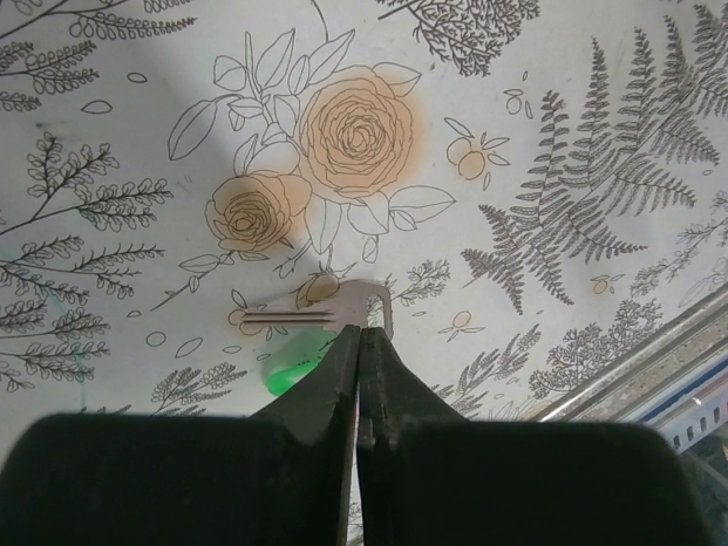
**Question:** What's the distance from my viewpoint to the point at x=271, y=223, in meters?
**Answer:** 0.15 meters from the camera.

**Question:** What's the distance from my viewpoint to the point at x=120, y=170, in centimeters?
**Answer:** 13 centimeters.

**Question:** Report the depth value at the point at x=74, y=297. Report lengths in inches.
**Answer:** Depth: 6 inches.

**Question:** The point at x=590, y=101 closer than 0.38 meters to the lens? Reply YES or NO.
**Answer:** YES

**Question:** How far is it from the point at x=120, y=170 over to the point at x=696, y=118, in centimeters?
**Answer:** Around 22 centimeters, point to point.

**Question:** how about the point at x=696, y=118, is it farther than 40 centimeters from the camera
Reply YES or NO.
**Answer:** NO

